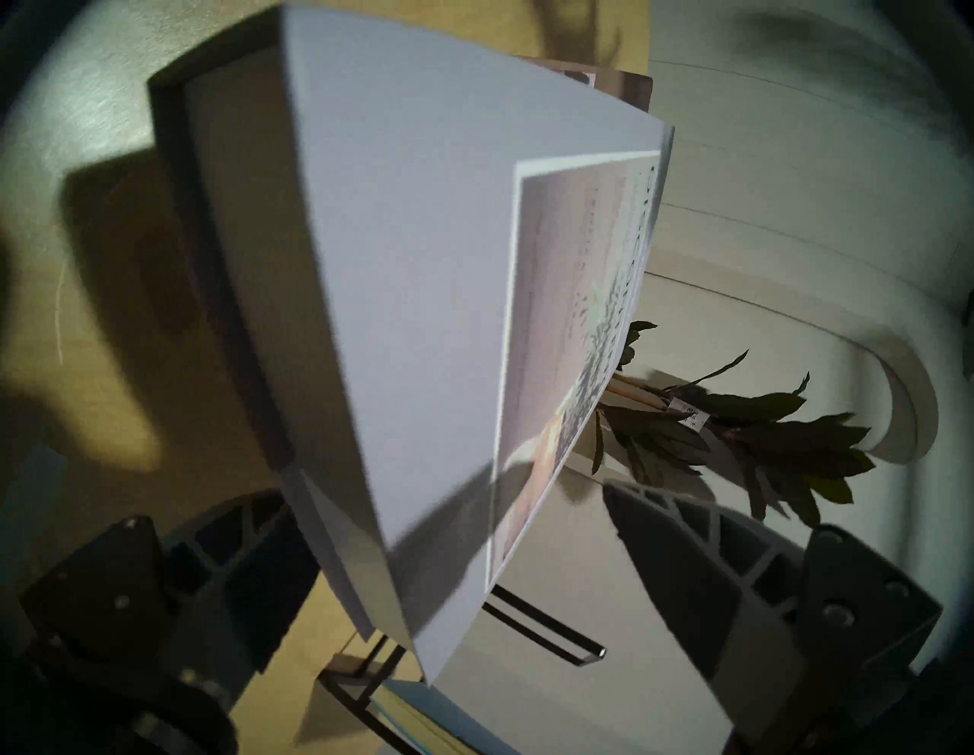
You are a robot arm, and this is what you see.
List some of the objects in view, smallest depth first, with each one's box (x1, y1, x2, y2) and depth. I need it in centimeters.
- brown box: [523, 57, 653, 112]; 19.2 cm
- blue book: [384, 680, 520, 755]; 21.4 cm
- green leafy plant: [592, 352, 874, 526]; 100.1 cm

